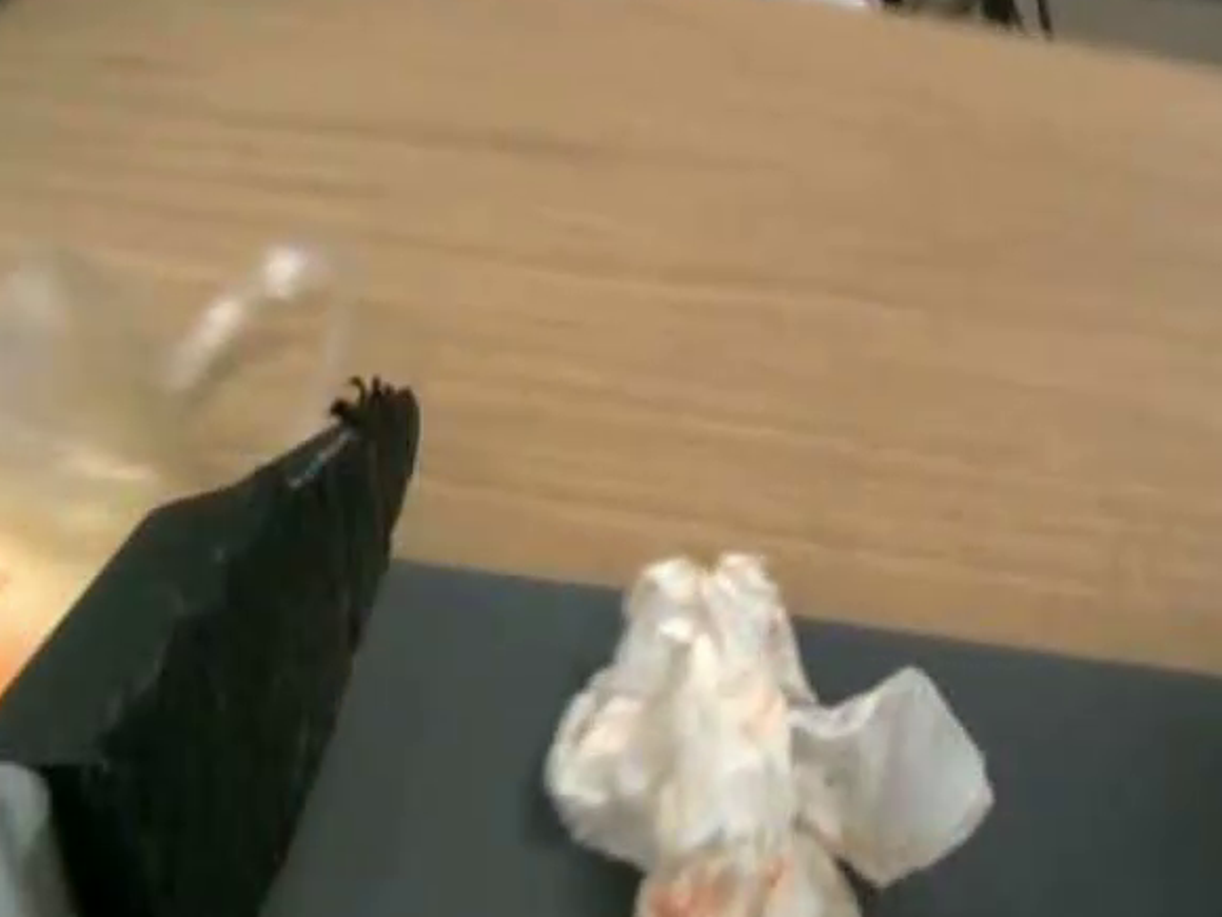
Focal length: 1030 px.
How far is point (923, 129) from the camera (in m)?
0.343
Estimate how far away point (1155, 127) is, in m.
0.366
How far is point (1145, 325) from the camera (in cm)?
28.9
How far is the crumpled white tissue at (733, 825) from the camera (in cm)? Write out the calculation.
Physical size ≈ 5.2 cm
Endpoints: (556, 728), (855, 892)
Apparent size = sqrt((855 - 556)^2 + (892 - 728)^2) = 341 px
Depth = focal length * physical size / apparent size = 1030 * 5.2 / 341 = 15.7 cm
